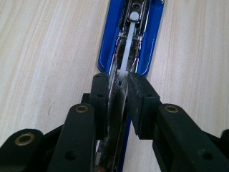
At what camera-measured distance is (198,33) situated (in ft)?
0.56

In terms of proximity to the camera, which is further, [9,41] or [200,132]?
[9,41]

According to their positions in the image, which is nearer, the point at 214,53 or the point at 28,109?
the point at 28,109

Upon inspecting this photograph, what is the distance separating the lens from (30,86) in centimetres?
14.5

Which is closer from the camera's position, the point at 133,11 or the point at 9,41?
the point at 133,11

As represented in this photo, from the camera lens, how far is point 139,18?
133mm

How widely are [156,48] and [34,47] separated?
126 millimetres

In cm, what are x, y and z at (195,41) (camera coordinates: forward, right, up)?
(16.7, 8.4, 4.6)

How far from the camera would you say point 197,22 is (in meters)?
0.17

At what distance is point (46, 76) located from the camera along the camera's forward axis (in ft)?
0.49

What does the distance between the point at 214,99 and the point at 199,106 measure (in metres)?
0.02

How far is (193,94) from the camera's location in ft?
0.49

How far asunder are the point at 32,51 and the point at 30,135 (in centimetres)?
12.2

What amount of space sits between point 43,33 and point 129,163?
153mm

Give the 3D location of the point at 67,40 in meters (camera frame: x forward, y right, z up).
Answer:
(0.161, -0.049, 0.048)

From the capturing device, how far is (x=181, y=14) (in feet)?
0.58

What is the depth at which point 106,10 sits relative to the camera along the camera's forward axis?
173 millimetres
